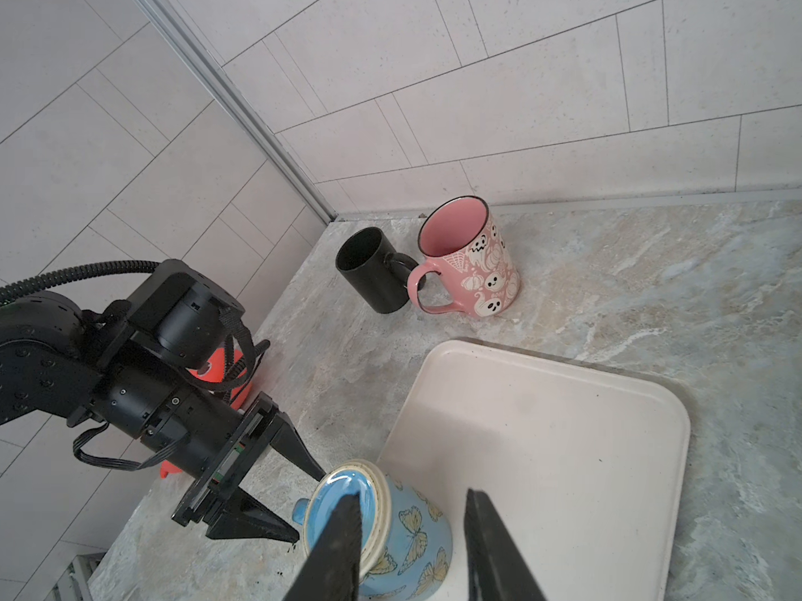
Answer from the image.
the black mug at (372, 265) span across - 8.1 centimeters
the pink ghost mug at (471, 260) real width - 11.7 centimeters
max dimension of the black mug at (372, 265) - 12.3 centimeters
distant one of the black mug at (372, 265), the pink ghost mug at (471, 260) - the black mug
the blue mug at (406, 550) distance from viewpoint - 29.2 centimeters
